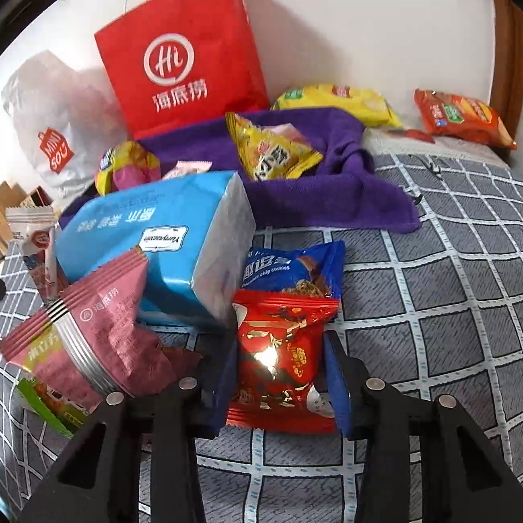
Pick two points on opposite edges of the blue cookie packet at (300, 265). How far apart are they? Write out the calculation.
Physical size ~ 5.9 cm
Opposite edges: (246, 259), (343, 270)
Size in the image = sqrt((343 - 246)**2 + (270 - 259)**2) = 98 px
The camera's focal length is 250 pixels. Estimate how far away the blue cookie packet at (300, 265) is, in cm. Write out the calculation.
Depth = focal length * physical size / size in the image = 250 * 5.9 / 98 = 15.1 cm
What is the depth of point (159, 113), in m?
0.29
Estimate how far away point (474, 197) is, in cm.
17.8
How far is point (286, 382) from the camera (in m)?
0.09
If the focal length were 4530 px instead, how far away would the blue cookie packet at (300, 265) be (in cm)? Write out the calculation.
Depth = focal length * physical size / size in the image = 4530 * 5.9 / 98 = 272.7 cm
